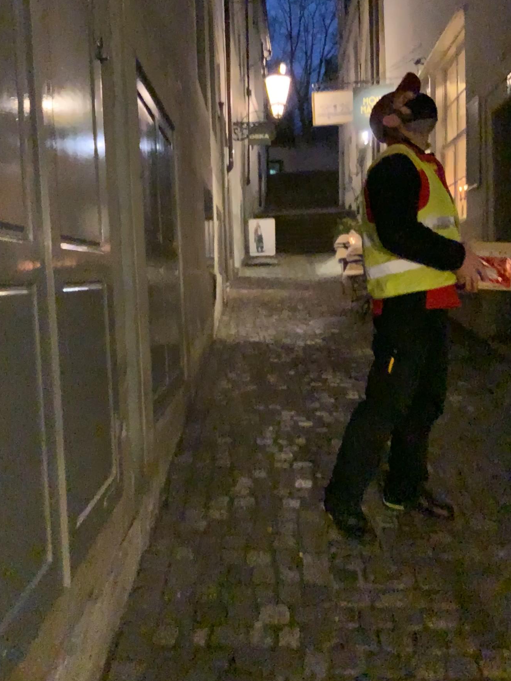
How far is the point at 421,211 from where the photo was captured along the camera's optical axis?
7.55 feet

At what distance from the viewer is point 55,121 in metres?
1.46

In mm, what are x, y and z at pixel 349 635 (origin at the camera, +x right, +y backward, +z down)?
(278, -1851, 878)

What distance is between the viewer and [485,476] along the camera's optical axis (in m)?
2.95

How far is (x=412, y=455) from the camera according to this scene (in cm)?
269

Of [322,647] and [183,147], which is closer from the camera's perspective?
[322,647]

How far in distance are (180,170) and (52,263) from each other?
2.65 metres

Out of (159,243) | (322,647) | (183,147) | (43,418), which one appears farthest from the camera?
(183,147)

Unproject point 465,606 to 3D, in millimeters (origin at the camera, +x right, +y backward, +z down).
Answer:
(669, -1990, 850)

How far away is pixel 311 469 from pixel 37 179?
6.95ft

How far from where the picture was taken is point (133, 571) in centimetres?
207

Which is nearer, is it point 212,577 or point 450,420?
point 212,577

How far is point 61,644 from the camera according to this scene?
1.40m

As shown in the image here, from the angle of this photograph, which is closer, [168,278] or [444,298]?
[444,298]

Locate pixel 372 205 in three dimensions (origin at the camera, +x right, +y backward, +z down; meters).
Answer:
(0.42, -2.23, -0.49)

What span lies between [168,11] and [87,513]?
342cm

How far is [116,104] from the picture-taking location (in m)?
2.20

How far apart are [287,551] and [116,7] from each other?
81.5 inches

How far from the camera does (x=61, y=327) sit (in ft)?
4.81

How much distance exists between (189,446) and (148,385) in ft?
2.88

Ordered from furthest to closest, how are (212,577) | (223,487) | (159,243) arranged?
(159,243) > (223,487) > (212,577)

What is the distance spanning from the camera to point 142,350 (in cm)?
239

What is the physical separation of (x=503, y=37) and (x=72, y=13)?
3229mm
